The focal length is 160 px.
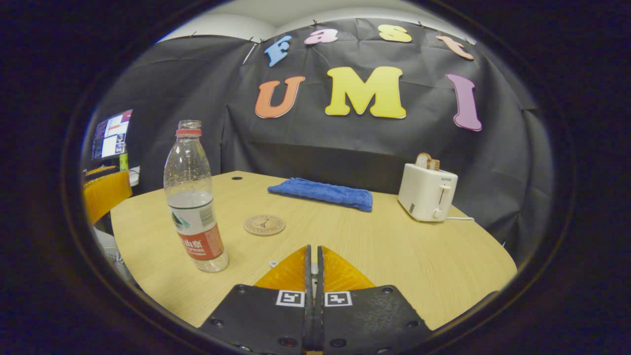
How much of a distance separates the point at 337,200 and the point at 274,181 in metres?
0.355

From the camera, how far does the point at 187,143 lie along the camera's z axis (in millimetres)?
125

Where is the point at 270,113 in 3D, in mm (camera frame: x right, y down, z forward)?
(-260, -430, 776)

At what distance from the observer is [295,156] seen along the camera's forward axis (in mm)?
741

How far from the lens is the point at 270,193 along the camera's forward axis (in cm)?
53.7

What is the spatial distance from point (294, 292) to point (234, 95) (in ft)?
4.004

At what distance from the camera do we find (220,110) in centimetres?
83.2

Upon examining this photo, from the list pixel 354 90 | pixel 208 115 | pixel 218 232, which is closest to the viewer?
pixel 218 232

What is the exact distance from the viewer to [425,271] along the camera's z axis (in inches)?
6.89

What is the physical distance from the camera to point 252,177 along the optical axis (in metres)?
0.755

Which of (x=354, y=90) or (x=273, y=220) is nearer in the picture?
(x=273, y=220)

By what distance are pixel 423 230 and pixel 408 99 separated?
556mm

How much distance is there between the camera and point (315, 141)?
69.2 centimetres

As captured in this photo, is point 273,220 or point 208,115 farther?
point 208,115

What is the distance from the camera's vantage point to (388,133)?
558mm

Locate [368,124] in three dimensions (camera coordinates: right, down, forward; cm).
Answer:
(21.3, -27.2, 59.1)

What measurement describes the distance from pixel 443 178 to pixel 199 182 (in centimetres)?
50.1

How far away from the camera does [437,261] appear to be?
0.634 ft

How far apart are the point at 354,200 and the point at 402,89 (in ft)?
1.843

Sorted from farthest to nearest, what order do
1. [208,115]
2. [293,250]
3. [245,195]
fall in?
[208,115], [245,195], [293,250]

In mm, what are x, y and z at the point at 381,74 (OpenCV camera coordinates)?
(288, -543, 503)

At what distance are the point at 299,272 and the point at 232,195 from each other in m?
0.473

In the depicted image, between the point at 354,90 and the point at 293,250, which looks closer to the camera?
the point at 293,250
